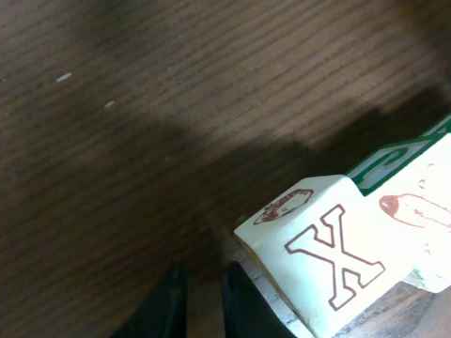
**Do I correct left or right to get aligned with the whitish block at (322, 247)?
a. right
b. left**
a. right

